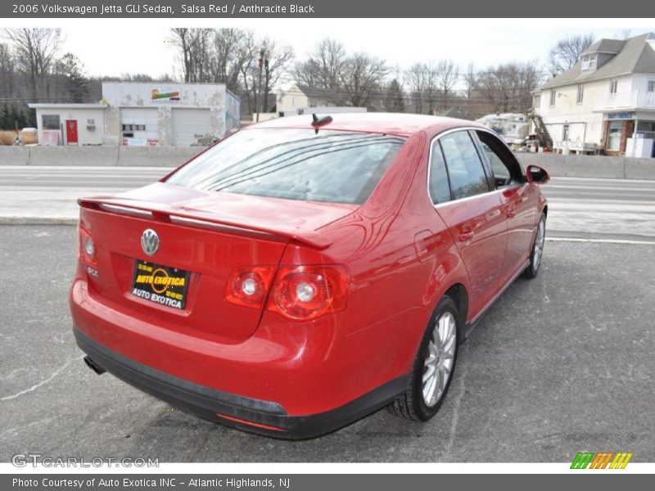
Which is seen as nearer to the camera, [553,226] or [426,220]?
[426,220]

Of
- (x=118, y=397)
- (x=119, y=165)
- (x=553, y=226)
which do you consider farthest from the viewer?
(x=119, y=165)

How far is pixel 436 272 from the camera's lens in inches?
114

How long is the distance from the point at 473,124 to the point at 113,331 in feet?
9.96

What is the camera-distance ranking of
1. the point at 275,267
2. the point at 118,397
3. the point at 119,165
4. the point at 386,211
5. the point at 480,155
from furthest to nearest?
the point at 119,165
the point at 480,155
the point at 118,397
the point at 386,211
the point at 275,267

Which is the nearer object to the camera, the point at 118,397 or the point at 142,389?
the point at 142,389

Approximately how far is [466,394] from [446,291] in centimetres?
78

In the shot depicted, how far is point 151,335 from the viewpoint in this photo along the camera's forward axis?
2.52 m

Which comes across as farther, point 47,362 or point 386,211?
point 47,362

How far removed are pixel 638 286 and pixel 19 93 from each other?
83.8 m

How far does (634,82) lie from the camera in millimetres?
40562

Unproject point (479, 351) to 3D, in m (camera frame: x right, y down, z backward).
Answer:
(1.14, 0.79, -4.09)

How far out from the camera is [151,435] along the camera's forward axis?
115 inches

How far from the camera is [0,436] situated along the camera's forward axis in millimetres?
2885

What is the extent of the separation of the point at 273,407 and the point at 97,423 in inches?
52.3

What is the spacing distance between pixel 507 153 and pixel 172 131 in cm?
4064

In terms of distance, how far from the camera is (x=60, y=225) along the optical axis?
8070 millimetres

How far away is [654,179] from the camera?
68.7 feet

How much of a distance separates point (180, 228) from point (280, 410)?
2.96 ft

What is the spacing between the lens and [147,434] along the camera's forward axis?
293 cm

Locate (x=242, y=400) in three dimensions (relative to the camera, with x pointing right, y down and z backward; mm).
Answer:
(-357, 654, -2297)

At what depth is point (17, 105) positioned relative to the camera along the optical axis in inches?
2537

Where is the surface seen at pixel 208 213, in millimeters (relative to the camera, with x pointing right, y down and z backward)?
(-543, -147, -2484)
